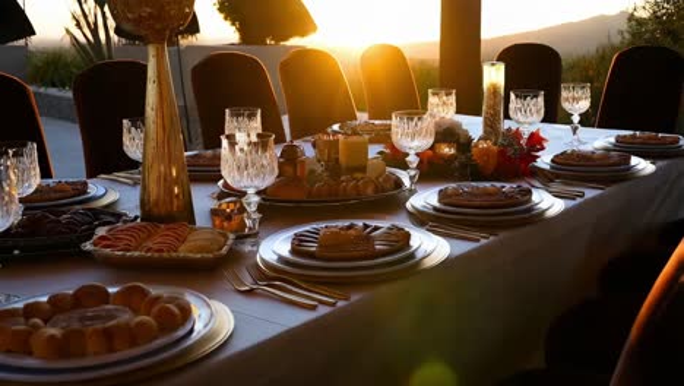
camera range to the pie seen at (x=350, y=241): 1.930 meters
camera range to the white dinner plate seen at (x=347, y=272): 1.865 meters
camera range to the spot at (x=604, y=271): 2.656 meters
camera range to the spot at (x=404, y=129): 2.483 meters
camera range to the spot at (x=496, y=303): 2.229 meters
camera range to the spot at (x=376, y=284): 1.854 meters
